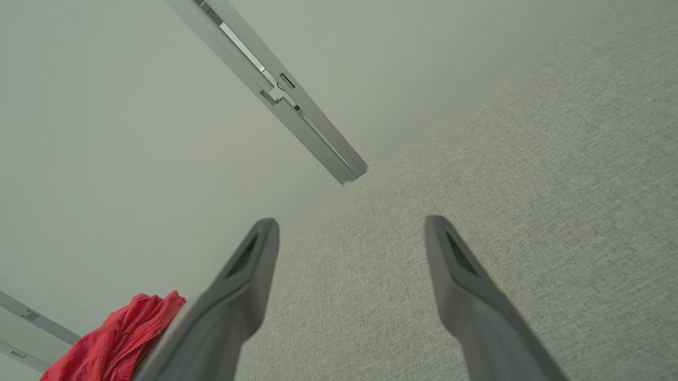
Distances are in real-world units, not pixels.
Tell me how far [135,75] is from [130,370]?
527mm

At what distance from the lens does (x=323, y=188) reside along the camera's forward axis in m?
0.828

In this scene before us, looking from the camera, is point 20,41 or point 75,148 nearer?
point 20,41

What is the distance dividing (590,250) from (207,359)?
21.8cm

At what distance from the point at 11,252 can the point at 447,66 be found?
1.156 meters

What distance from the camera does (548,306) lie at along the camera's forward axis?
0.650ft

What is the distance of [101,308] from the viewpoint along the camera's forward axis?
1.028m

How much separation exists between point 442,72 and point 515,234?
0.525 metres

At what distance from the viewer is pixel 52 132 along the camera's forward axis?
0.758 meters

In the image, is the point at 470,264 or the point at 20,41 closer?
the point at 470,264

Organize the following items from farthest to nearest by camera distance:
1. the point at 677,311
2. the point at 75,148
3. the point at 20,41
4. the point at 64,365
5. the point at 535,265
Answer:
the point at 75,148
the point at 20,41
the point at 64,365
the point at 535,265
the point at 677,311

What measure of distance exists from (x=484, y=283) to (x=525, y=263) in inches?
6.61

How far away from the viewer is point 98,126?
0.752 m

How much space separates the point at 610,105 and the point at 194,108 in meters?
0.685

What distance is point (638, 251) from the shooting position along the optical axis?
0.188 metres

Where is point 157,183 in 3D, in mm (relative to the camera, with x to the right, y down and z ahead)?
(-411, -15, 821)

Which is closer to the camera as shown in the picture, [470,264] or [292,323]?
[470,264]

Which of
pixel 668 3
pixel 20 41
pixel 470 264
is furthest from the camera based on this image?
pixel 20 41

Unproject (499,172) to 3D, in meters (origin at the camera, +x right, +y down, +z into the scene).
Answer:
(0.132, -0.015, 0.298)

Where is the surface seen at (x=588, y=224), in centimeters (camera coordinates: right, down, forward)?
(15.0, 2.0, 21.6)

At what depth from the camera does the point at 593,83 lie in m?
0.303

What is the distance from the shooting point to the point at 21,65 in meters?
0.688

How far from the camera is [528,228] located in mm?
241
